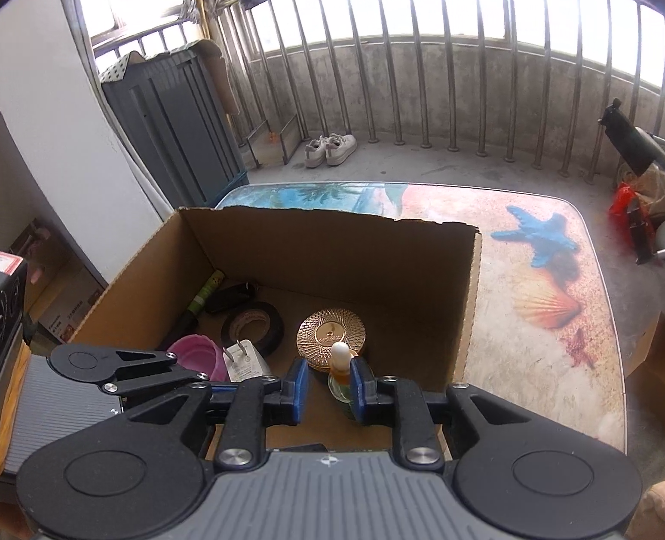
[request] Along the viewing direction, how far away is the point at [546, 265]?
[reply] about 11.9 inches
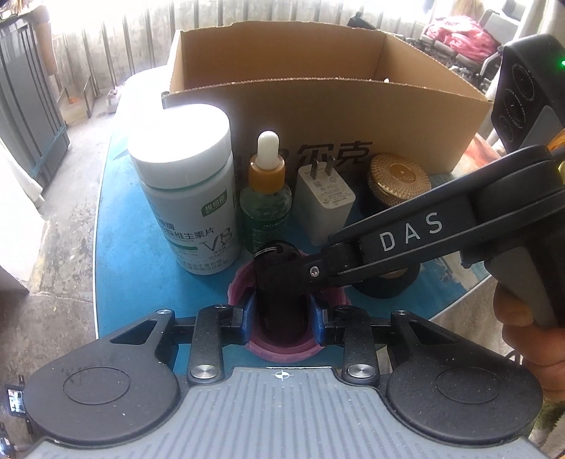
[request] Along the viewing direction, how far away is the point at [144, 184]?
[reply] about 4.1 inches
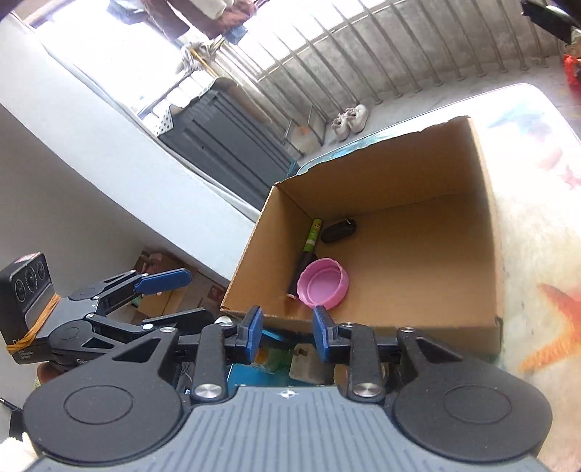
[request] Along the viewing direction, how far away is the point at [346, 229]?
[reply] about 15.7 inches
